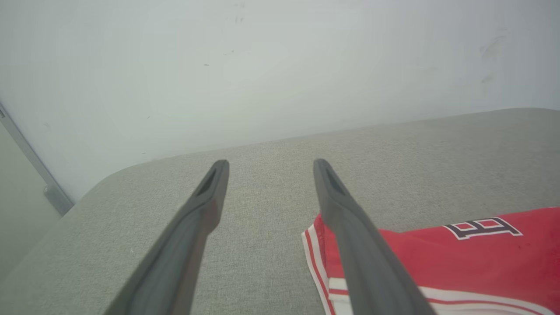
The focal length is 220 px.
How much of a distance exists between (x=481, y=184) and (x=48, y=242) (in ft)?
2.067

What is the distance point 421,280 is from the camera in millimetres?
184

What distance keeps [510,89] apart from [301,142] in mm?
808

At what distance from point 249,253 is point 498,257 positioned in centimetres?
24.3

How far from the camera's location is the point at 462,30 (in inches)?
23.13

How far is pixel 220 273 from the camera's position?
22.0 centimetres

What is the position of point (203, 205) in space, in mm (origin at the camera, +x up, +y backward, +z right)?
(-20, -79, -28)

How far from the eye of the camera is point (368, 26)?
559 millimetres

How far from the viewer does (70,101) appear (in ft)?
1.907

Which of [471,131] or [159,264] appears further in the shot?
[471,131]

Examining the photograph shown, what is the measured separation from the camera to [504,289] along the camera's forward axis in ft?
0.542

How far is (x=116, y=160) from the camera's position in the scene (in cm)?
68.9

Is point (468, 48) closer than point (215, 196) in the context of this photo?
No

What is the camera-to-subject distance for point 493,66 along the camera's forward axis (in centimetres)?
64.9

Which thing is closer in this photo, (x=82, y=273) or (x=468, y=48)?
(x=82, y=273)

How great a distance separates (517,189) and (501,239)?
11.2 cm

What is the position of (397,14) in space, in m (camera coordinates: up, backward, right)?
(0.362, -0.553, 0.312)

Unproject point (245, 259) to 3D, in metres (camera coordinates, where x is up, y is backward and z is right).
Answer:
(-0.117, -0.229, -0.037)

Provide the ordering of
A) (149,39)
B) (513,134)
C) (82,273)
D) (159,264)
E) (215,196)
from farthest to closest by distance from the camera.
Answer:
(149,39) → (513,134) → (82,273) → (215,196) → (159,264)

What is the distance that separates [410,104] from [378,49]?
0.220 metres

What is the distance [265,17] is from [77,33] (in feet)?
1.547

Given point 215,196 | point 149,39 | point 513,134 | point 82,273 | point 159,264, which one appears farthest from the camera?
point 149,39

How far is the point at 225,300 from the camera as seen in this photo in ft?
0.647
